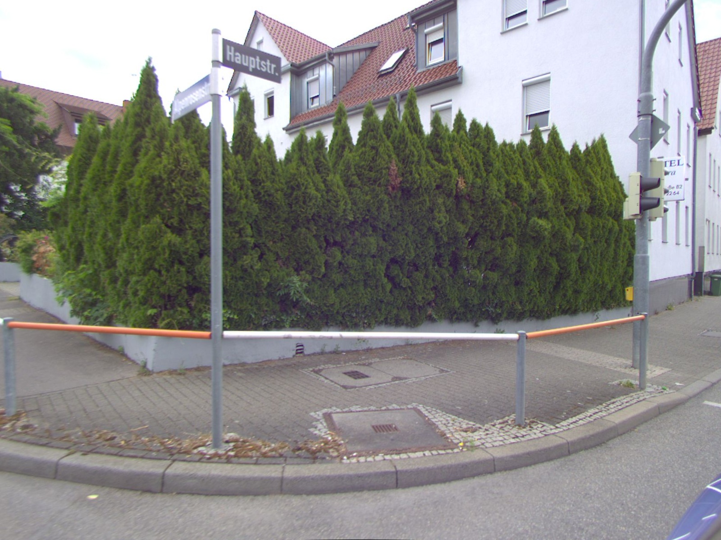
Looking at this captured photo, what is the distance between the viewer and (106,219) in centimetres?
575

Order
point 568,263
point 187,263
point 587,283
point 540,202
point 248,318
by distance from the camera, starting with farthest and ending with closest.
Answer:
point 587,283
point 568,263
point 540,202
point 248,318
point 187,263

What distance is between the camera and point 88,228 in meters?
6.09

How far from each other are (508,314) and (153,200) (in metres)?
6.28

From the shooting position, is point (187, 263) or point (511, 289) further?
point (511, 289)

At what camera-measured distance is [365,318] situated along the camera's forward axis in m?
6.63

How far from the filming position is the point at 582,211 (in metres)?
8.85

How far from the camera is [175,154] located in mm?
5114

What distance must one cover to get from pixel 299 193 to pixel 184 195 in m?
1.40

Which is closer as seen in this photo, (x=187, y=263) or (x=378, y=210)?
(x=187, y=263)

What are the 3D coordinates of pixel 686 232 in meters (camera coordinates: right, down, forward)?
(11.55, -1.27, 15.81)

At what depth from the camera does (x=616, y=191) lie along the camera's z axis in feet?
30.6

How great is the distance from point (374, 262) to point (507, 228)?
2.72 meters

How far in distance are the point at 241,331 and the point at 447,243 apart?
3496 mm

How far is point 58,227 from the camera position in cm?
734

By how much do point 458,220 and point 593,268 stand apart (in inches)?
153

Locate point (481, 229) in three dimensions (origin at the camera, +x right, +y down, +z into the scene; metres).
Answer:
(2.06, -0.66, 7.56)

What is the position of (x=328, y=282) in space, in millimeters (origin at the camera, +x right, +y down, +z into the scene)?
(-435, 168, 6193)

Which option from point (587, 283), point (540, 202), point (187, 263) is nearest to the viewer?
point (187, 263)

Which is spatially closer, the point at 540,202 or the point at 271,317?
the point at 271,317

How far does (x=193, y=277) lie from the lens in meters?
5.35

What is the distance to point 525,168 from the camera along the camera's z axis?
8.20 m

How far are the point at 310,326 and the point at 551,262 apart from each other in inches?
192
